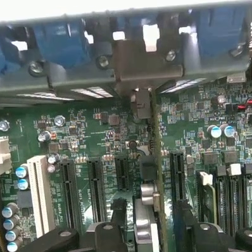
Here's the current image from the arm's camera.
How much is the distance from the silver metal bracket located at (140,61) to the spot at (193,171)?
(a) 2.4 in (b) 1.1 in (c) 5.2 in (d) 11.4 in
(c)
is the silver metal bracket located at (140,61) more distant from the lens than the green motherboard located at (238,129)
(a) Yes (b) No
(b)
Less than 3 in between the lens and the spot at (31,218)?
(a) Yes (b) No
(b)
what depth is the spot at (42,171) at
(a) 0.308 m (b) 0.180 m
(b)
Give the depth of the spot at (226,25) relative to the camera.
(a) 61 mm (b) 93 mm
(a)
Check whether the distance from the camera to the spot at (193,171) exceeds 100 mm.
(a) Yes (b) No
(a)
